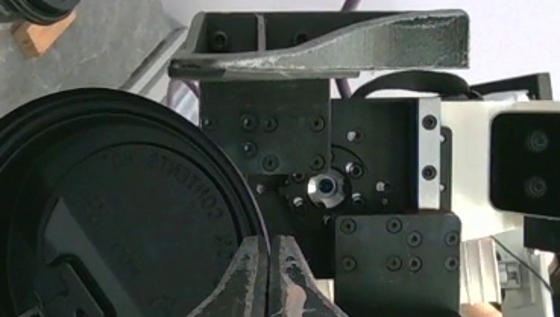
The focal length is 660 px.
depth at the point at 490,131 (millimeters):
271
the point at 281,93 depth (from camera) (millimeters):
251
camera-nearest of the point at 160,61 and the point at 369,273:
point at 369,273
